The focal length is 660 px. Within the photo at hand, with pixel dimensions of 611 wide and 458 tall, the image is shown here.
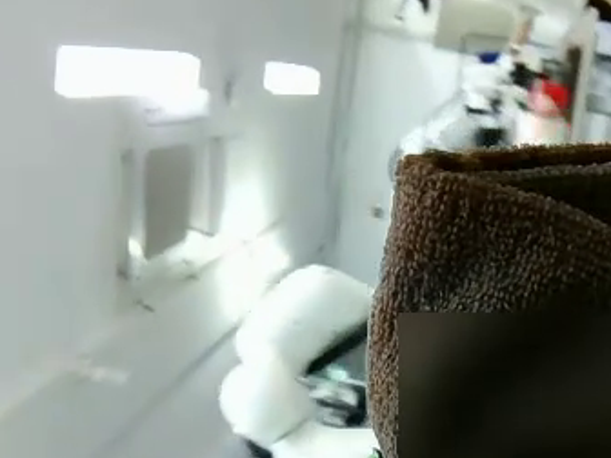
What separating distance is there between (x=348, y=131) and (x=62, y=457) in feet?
12.385

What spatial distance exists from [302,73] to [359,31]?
1.157 m

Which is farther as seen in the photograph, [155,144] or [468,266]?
[155,144]

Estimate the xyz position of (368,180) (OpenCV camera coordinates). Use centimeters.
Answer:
(52.3, -41.0, 558.8)

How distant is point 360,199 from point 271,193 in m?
1.331

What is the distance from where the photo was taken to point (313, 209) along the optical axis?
527.7 cm

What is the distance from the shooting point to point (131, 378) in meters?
3.080

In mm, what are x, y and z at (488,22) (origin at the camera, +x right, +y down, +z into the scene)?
(1484, -1762, 5263)

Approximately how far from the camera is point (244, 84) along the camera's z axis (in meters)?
3.822

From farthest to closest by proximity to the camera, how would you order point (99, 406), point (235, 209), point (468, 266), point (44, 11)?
point (235, 209) > point (99, 406) > point (44, 11) > point (468, 266)

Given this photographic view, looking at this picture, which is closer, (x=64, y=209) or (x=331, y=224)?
(x=64, y=209)

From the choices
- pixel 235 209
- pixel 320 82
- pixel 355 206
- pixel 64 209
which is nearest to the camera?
pixel 64 209

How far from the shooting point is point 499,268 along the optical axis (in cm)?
11.8

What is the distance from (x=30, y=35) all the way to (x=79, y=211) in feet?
2.462

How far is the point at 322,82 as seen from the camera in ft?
16.595

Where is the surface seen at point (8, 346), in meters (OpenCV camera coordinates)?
(-1.094, 0.398, 2.236)

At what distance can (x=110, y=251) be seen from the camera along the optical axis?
2.810 metres

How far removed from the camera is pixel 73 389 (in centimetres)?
264.1

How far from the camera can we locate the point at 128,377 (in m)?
3.058

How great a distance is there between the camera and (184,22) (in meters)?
3.095

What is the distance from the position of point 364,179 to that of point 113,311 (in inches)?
122.96

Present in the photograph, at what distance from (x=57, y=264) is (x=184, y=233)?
1.024 meters

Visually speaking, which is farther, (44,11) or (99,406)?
(99,406)
